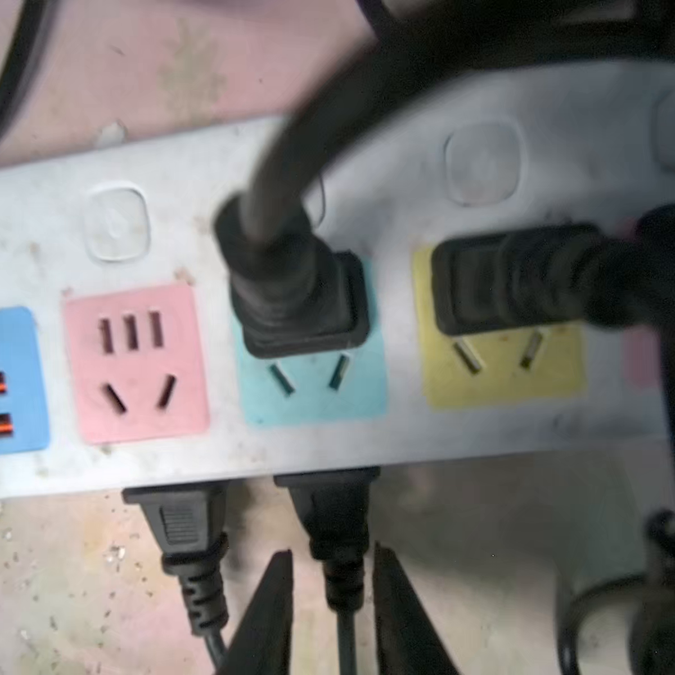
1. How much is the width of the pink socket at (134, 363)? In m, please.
0.03 m
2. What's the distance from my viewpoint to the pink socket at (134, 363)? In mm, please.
91 mm
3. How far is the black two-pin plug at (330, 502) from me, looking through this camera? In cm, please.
10 cm
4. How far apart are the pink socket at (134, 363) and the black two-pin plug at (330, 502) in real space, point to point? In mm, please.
58 mm
